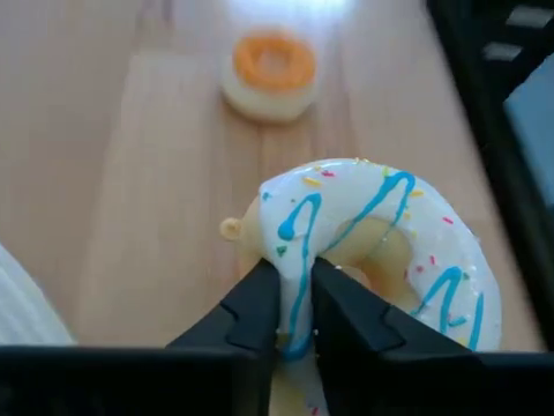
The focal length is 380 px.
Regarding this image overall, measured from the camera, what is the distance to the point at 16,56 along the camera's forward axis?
160mm

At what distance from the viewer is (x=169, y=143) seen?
154mm

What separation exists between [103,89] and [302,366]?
14.2 cm

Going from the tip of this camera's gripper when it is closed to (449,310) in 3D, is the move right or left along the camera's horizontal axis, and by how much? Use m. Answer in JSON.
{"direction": "right", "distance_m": 0.042}

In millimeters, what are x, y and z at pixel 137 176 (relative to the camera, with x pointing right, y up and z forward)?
(-55, 12, 144)

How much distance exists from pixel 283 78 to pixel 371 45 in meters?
0.078

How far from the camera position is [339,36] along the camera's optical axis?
0.688 feet

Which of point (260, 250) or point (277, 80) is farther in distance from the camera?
point (277, 80)

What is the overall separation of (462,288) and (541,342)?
0.070 m

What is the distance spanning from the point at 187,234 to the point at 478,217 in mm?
124

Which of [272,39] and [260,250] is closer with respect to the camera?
[260,250]

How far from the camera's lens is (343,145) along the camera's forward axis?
0.172 meters

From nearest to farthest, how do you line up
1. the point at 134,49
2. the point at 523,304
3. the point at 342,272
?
1. the point at 342,272
2. the point at 523,304
3. the point at 134,49

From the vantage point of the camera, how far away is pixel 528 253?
0.163m

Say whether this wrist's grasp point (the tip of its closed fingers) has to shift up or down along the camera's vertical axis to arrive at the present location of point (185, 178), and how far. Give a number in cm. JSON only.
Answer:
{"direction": "up", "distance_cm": 3.2}

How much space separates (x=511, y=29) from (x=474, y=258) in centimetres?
38.6

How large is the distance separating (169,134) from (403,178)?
0.096m

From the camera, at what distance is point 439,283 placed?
10.4 cm

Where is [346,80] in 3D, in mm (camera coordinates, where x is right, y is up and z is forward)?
(35, 65, 194)

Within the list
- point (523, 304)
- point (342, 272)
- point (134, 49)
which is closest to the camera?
point (342, 272)

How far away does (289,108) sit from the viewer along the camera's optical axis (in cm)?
16.6

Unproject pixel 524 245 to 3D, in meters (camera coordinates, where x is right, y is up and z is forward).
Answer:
(0.105, -0.016, 0.165)

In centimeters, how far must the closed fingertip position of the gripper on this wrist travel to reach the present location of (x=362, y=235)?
2.6

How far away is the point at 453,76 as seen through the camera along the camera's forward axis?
21.2 cm

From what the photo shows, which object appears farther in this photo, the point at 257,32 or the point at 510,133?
the point at 510,133

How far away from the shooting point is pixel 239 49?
0.163 metres

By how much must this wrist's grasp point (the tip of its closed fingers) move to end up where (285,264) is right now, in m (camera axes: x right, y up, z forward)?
(-0.001, 0.006, -0.014)
